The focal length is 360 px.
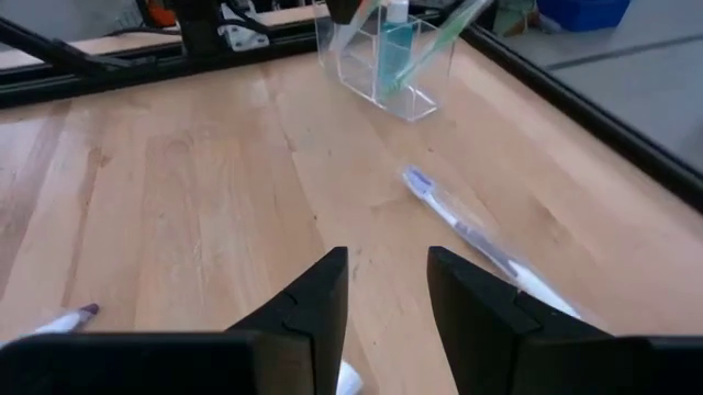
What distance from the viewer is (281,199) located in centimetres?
31.6

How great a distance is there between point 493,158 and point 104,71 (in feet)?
1.565

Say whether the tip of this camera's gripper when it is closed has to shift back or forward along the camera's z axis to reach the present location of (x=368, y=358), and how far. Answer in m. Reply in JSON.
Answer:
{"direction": "forward", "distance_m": 0.111}

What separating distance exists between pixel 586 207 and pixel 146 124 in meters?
0.454

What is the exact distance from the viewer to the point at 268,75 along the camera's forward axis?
0.472 meters

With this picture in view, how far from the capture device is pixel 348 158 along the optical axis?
0.351 m

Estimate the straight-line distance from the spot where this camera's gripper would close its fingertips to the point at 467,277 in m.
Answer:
0.031

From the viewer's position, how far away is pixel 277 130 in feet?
1.273

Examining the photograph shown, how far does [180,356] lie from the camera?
1.38 inches

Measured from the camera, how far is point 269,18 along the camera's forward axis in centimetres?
58.2

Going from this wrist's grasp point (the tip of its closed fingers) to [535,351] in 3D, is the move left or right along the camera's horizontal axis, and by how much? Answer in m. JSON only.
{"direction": "right", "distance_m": 0.017}

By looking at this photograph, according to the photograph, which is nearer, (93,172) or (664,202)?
(664,202)

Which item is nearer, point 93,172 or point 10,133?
point 93,172

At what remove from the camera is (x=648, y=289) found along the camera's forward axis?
246mm

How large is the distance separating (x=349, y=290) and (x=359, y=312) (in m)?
0.018

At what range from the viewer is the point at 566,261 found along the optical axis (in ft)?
0.864

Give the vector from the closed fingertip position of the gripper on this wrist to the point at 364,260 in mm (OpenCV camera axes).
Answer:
(-3, 28, 160)

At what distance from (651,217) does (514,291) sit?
0.984 ft

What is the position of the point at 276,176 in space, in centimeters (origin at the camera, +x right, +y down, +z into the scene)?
(-7.4, -2.2, 33.6)

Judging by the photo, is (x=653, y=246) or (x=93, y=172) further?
(x=93, y=172)

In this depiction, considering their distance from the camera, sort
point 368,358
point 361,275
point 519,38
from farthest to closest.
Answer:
point 519,38, point 361,275, point 368,358

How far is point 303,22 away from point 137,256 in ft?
1.369

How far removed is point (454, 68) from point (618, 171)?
0.238 m

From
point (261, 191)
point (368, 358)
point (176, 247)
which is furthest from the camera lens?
point (261, 191)

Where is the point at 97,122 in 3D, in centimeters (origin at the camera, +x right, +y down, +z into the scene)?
(-29.7, -8.9, 40.7)

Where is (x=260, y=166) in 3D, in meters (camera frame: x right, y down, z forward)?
(-0.091, -0.033, 0.347)

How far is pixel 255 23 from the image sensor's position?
490 mm
